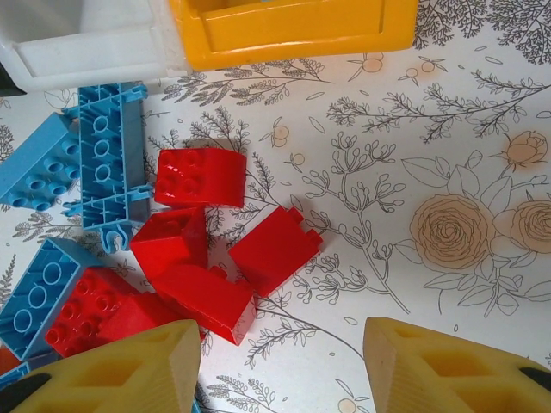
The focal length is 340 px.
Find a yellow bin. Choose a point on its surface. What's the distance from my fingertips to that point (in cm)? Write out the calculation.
Where the fingertips would meet: pixel (282, 334), depth ≈ 9.3 cm
Yellow bin: pixel (293, 30), depth ≈ 17.2 cm
Ahead = object depth − fingertip depth = 17.2 − 9.3 = 7.9 cm
Right of the fingertips ≈ 0.7 cm
Down from the fingertips ≈ -12.6 cm
Straight-line distance = √(ahead² + right² + down²) = √(7.9² + 0.7² + (-12.6)²) = 14.9 cm
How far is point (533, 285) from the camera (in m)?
0.158
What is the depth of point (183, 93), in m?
0.222
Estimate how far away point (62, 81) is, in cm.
20.6
